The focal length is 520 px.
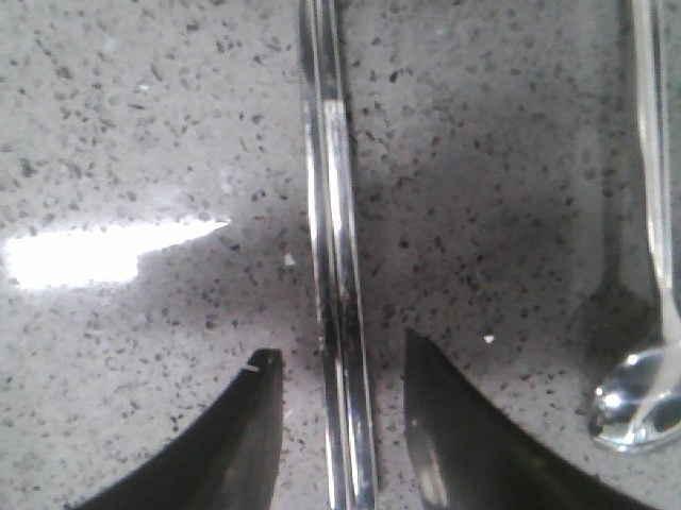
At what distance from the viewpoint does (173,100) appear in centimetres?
12.5

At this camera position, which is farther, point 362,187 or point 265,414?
point 362,187

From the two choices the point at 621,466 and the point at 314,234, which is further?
the point at 621,466

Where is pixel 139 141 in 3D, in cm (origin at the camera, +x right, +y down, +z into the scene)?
(-4.8, -2.4, 12.7)

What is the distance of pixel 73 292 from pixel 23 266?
13mm

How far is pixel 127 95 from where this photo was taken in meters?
0.12

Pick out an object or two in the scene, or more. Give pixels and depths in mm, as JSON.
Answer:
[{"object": "long-handled spoon", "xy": [638, 400], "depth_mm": 141}]

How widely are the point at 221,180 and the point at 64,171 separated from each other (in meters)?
0.04

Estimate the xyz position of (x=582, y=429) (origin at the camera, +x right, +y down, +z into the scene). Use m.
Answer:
(0.071, 0.054, 0.153)

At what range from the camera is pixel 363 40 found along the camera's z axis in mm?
125

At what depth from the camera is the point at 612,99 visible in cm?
13.1

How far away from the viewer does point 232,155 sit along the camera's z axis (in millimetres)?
129

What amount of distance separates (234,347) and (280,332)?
13 mm

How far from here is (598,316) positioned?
0.14 metres

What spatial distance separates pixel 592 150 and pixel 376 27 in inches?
2.47

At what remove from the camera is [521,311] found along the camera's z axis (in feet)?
0.47

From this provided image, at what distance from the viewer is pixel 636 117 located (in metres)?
0.13

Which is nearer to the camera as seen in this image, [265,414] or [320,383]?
[265,414]
